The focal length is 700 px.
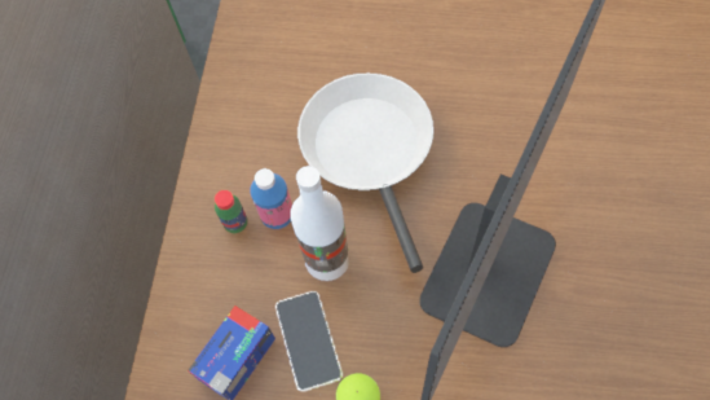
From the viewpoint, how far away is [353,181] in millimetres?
1257

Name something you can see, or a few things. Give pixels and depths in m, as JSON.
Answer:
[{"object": "phone", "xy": [308, 341], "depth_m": 1.129}, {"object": "bottle", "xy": [230, 211], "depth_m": 1.164}, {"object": "pan", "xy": [369, 140], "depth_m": 1.293}]

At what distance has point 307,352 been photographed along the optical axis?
112.1cm

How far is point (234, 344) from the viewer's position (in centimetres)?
106.8

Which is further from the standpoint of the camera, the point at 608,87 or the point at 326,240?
the point at 608,87

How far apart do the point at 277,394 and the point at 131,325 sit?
2.544 feet

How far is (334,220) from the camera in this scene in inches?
39.81

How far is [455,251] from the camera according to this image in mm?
1183

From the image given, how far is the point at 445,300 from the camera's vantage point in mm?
1146

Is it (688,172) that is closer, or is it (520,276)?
(520,276)

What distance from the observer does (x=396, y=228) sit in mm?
1156

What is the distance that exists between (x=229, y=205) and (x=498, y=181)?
0.452 m

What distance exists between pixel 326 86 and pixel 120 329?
823mm

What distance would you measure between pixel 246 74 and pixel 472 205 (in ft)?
1.672

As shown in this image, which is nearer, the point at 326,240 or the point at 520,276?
the point at 326,240

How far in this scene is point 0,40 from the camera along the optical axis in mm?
1142

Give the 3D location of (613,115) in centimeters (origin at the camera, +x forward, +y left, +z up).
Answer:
(129.5, -47.3, 15.3)

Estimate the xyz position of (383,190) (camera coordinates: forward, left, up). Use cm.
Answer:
(120.1, -4.8, 1.5)
